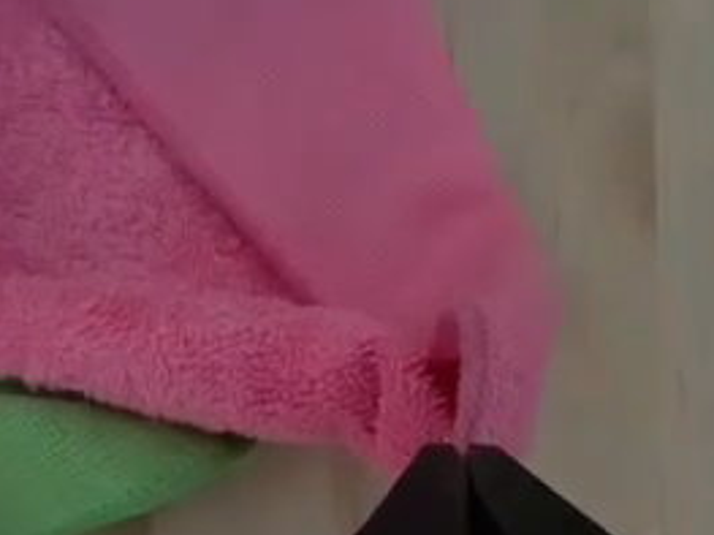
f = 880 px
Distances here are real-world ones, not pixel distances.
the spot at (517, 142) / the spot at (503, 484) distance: 18 cm
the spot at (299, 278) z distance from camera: 22 cm
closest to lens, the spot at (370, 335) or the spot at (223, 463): the spot at (370, 335)
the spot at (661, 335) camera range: 25 cm
